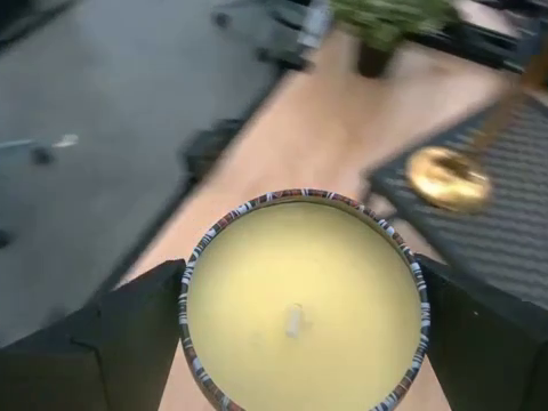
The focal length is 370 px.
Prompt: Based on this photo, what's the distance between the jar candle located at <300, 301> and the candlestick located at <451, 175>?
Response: 27.1 cm

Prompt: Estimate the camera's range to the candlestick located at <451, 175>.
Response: 32.1 cm

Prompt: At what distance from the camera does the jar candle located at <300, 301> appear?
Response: 9.8 cm

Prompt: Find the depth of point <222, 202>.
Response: 47.7 cm

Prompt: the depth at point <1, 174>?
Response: 149.3 cm

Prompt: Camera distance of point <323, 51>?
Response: 64.5 cm

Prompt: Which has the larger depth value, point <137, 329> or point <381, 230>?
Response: point <381, 230>

